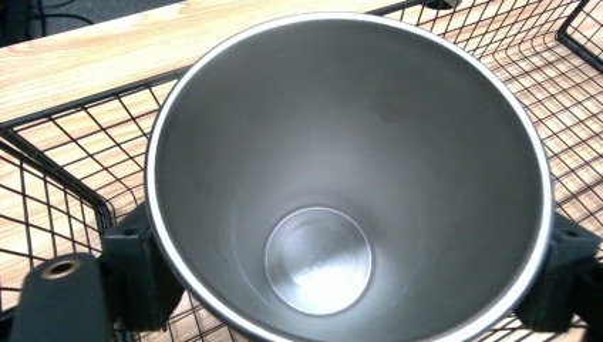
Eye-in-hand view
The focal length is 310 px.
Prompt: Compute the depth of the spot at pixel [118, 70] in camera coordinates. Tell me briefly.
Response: The range from the camera to the spot at pixel [118, 70] is 23.3 cm.

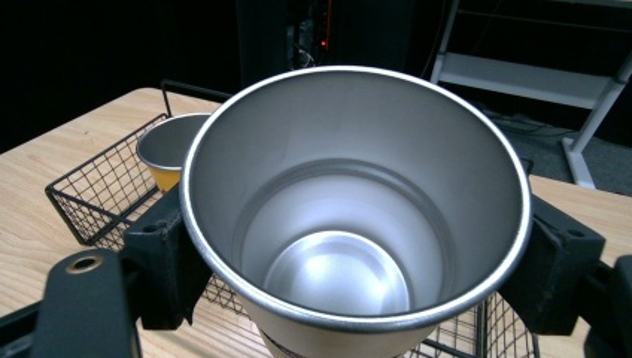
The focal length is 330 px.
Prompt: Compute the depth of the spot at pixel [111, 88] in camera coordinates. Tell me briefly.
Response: The range from the camera to the spot at pixel [111, 88] is 120.2 cm.

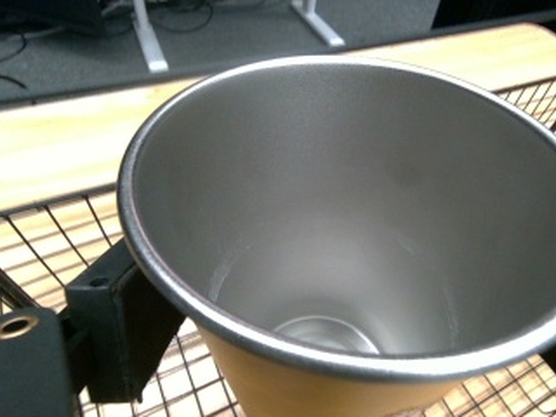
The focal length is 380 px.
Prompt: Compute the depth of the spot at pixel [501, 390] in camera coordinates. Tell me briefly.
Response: The range from the camera to the spot at pixel [501, 390] is 17.8 cm.

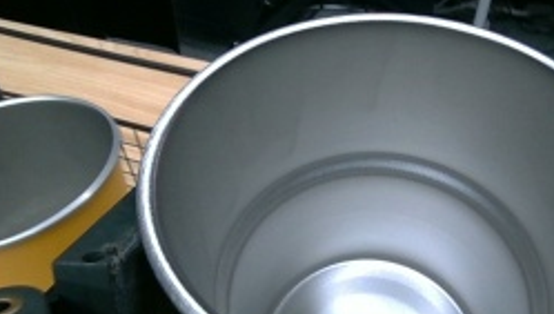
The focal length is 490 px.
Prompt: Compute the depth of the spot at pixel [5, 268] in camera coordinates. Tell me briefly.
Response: The range from the camera to the spot at pixel [5, 268] is 17.6 cm.

